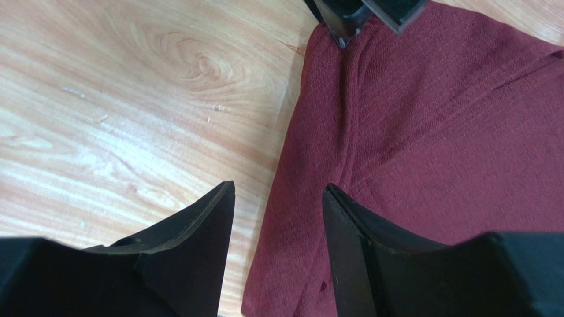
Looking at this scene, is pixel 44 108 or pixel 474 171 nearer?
pixel 44 108

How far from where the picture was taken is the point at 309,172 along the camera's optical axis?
187mm

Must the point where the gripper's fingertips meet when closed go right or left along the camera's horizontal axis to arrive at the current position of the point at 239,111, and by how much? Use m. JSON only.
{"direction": "left", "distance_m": 0.024}

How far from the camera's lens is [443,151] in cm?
21.1

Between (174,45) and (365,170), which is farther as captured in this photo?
(365,170)

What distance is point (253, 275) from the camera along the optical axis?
0.206 m

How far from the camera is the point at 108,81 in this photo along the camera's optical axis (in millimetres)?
168

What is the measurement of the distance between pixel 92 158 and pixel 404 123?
0.678ft

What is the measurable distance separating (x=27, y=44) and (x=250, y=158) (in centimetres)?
14.2

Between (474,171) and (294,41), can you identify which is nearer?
(294,41)

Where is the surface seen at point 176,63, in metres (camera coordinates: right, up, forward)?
(-0.062, 0.057, 0.172)

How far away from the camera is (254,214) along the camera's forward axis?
202mm

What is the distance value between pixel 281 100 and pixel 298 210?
7.4cm

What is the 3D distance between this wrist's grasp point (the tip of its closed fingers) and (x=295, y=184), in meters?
0.040

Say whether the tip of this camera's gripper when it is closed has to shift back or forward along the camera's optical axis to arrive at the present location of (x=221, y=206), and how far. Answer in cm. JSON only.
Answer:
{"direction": "back", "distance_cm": 3.1}

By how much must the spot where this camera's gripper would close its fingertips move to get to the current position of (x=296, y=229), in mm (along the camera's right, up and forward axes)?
(13, -32, 44)

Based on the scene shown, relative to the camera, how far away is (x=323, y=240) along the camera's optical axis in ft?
0.663

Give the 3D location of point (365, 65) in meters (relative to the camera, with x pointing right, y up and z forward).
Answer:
(0.056, 0.059, 0.183)

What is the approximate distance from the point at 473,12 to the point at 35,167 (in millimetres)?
300

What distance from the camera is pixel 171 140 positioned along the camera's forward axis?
18.2cm

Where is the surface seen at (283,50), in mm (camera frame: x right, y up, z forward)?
(3, 68, 179)

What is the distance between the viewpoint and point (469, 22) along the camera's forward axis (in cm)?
18.9

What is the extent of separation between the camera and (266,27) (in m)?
0.174

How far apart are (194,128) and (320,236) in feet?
0.370
